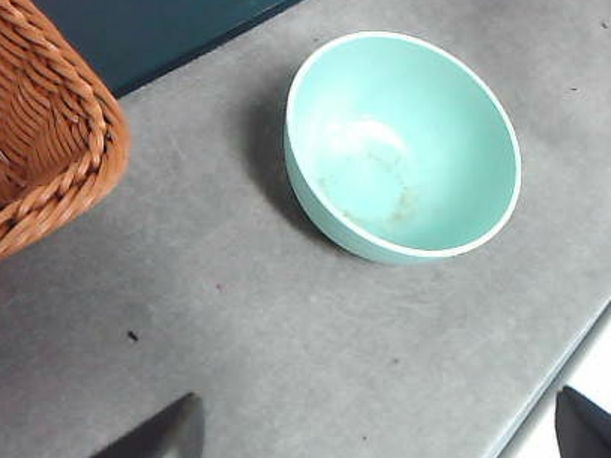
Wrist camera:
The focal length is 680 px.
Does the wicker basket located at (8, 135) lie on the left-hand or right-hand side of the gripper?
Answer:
left
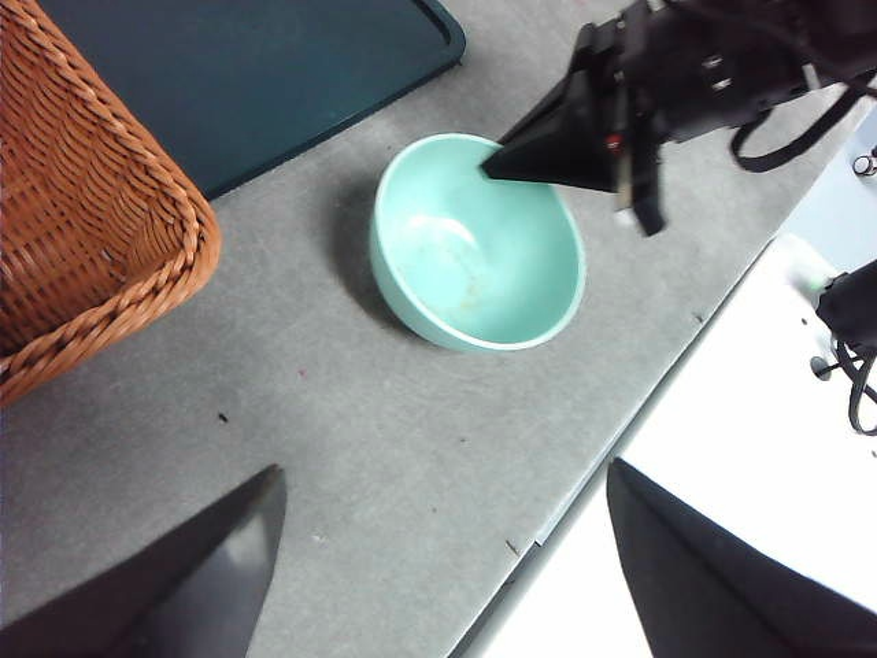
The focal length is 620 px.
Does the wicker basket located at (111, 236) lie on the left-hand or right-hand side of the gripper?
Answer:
left
